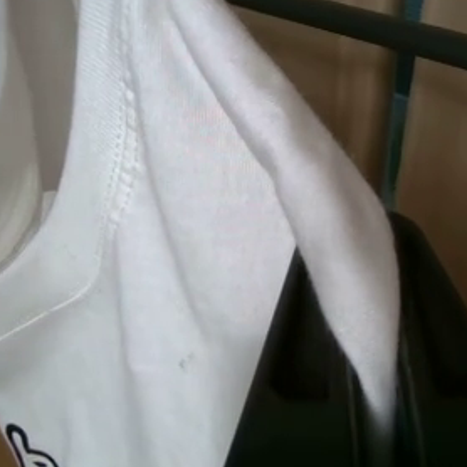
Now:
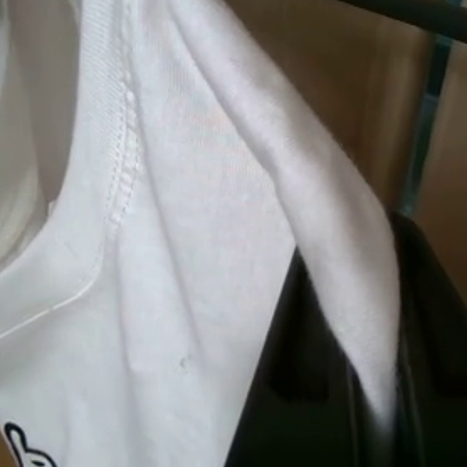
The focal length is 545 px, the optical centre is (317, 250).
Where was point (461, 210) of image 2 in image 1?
[439, 215]
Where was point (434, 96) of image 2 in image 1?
[402, 104]
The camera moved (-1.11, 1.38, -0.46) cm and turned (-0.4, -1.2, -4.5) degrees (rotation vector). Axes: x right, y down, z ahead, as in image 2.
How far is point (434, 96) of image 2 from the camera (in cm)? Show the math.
Match in image 1: (402, 104)
Lens distortion: small
With the camera's turn undone = (402, 104) rotated by (0.4, 1.2, 4.5) degrees = (425, 107)
Disparity in y = 107 − 96 = 11 px
Pixels from centre = 107 − 250 = -143 px
Depth = (focal length × move down − pixels from centre × move ahead) / disparity = (545 × 1.38 − (-143) × (-0.46)) / 11 = (752.1 − 65.78) / 11 = 686.32 / 11 = 62.4 cm
